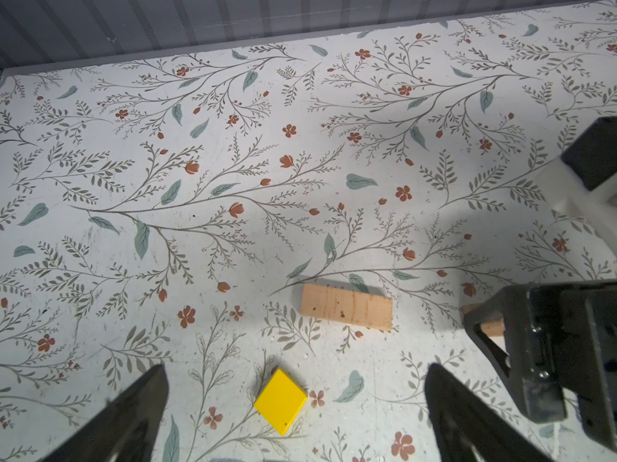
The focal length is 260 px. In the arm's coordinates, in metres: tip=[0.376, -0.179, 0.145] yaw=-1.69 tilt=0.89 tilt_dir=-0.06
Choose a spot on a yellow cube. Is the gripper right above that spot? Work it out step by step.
Yellow cube: at (280, 399)
Going straight down, the gripper lands at: (303, 366)
Error right in the image ~ -0.017 m
Error up in the image ~ -0.020 m
Image right, in the arm's axes = (cos(yaw), sin(yaw)) = (cos(-1.69), sin(-1.69)) = (-0.119, -0.993)
Image up, in the arm's axes = (-sin(yaw), cos(yaw)) = (0.993, -0.119)
Move = error right * image right + error up * image up = -0.017 * (-0.119, -0.993) + (-0.020) * (0.993, -0.119) = (-0.018, 0.019) m
Target = tip + move = (0.376, -0.179) + (-0.018, 0.019) = (0.358, -0.160) m
Distance to move = sqrt((-0.018)**2 + 0.019**2) = 0.026 m
Lined up (within 0.02 m)? 0.026 >= 0.02, so no
